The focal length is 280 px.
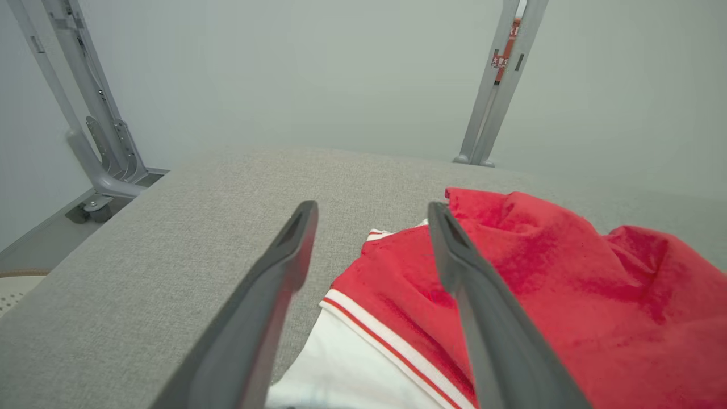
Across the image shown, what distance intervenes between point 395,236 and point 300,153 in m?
0.246

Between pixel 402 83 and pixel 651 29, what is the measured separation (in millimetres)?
521

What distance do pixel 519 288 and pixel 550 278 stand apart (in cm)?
3.6

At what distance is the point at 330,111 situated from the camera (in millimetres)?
719

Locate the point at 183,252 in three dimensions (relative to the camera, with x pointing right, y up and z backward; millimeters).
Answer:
(-173, -56, -261)

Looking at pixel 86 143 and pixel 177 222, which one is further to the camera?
pixel 86 143

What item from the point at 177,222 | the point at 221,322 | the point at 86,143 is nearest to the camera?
the point at 221,322

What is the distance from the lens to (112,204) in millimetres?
789

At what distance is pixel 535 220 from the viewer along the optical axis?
251 mm

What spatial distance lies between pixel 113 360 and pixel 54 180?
794mm

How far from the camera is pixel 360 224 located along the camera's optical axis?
300 millimetres

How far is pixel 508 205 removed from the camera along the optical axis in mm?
273

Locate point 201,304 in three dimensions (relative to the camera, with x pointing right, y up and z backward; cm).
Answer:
(-13.2, -8.9, -22.0)

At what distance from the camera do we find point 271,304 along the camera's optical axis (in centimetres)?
6.8

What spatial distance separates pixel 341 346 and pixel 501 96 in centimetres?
66.4

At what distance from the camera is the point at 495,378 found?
0.185 feet

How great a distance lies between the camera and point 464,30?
587mm

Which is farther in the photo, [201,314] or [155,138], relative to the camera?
[155,138]

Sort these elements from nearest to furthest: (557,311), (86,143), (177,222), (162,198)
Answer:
(557,311) → (177,222) → (162,198) → (86,143)

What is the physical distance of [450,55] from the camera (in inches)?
24.30

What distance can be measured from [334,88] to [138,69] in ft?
1.718

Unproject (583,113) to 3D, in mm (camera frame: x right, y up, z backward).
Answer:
(522, 194, -645)

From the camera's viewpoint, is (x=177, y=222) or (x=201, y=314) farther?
(x=177, y=222)
